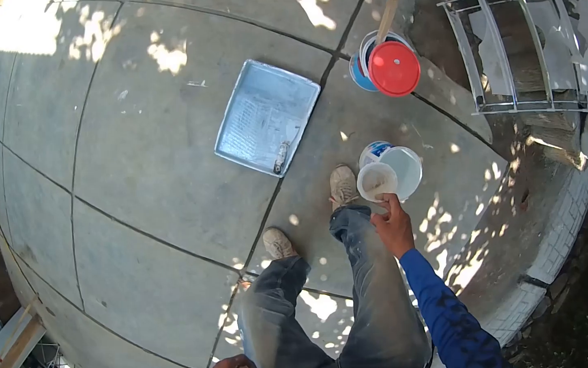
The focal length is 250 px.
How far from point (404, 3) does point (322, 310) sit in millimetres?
1442

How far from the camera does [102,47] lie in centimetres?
73.6

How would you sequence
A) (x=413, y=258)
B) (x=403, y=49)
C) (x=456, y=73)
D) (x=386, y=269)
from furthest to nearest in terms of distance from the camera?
(x=456, y=73) > (x=403, y=49) > (x=386, y=269) > (x=413, y=258)

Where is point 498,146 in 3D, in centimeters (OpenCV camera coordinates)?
(100.6, -19.8, 92.2)

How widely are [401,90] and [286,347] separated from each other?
0.784 meters

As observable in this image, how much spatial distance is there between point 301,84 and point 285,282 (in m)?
0.665

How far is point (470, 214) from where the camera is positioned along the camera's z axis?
1018mm

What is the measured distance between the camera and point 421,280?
0.405m

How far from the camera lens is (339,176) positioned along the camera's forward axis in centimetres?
90.5

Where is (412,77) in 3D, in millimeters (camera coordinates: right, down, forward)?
(368, -339, 674)

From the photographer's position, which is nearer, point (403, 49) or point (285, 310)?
point (285, 310)

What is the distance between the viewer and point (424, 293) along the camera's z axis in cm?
38.9

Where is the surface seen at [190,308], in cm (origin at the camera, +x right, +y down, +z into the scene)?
(-54.7, 64.6, 112.1)

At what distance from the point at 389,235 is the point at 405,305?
168 mm

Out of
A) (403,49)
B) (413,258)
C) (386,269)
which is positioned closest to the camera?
(413,258)

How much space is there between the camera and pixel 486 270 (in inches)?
45.42

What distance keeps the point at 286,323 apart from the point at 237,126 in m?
0.652

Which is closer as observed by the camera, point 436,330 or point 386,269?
point 436,330

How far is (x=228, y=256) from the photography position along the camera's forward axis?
1.018 m

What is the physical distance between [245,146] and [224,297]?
73.3 cm

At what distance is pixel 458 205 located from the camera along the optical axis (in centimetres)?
99.7

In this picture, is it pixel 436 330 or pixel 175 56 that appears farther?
pixel 175 56

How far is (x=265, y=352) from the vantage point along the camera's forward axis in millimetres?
480
